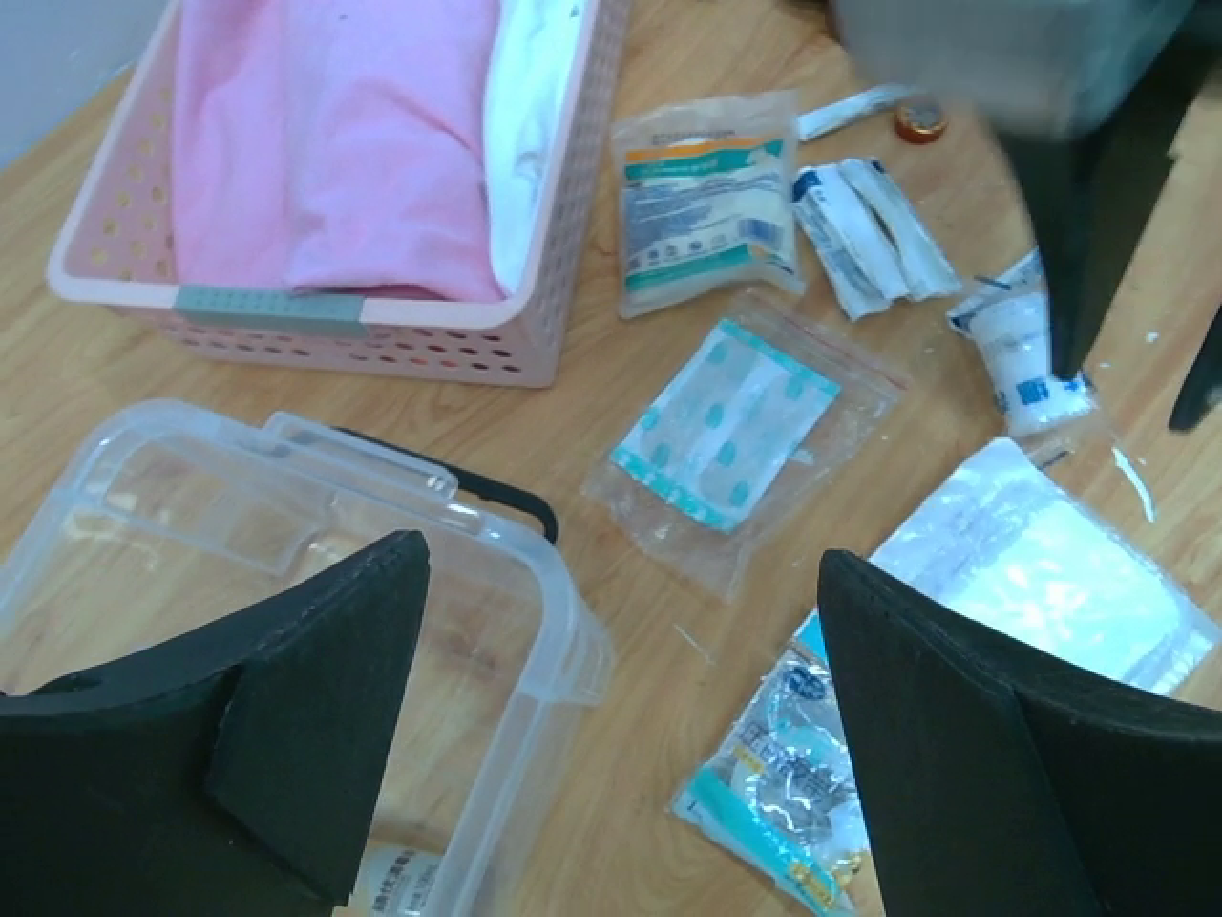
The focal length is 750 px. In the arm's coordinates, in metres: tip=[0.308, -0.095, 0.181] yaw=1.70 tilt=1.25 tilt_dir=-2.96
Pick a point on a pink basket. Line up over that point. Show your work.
Pink basket: pixel (111, 258)
Where the gripper would land: (682, 661)
Error right in the picture ≈ -0.248 m
Error up in the picture ≈ 0.161 m
Picture right, in the arm's axes = (cos(yaw), sin(yaw)) = (cos(1.70), sin(1.70)) = (-0.129, 0.992)
Picture up, in the arm's axes = (-sin(yaw), cos(yaw)) = (-0.992, -0.129)
Move = error right × picture right + error up × picture up = -0.248 × (-0.129, 0.992) + 0.161 × (-0.992, -0.129) = (-0.128, -0.267) m
New position = tip + move = (0.308, -0.095) + (-0.128, -0.267) = (0.180, -0.362) m
Distance to move = √((-0.128)² + (-0.267)²) = 0.296 m
Already lined up (within 0.02 m)? 0.296 ≥ 0.02, so no
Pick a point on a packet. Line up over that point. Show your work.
Packet: pixel (707, 167)
Where the gripper would land: (682, 661)
Error right in the picture ≈ 0.014 m
Error up in the picture ≈ 0.235 m
Picture right, in the arm's axes = (cos(yaw), sin(yaw)) = (cos(1.70), sin(1.70)) = (-0.129, 0.992)
Picture up, in the arm's axes = (-sin(yaw), cos(yaw)) = (-0.992, -0.129)
Move = error right × picture right + error up × picture up = 0.014 × (-0.129, 0.992) + 0.235 × (-0.992, -0.129) = (-0.235, -0.016) m
New position = tip + move = (0.308, -0.095) + (-0.235, -0.016) = (0.073, -0.111) m
Distance to move = √((-0.235)² + (-0.016)²) = 0.236 m
Already lined up (within 0.02 m)? 0.236 ≥ 0.02, so no
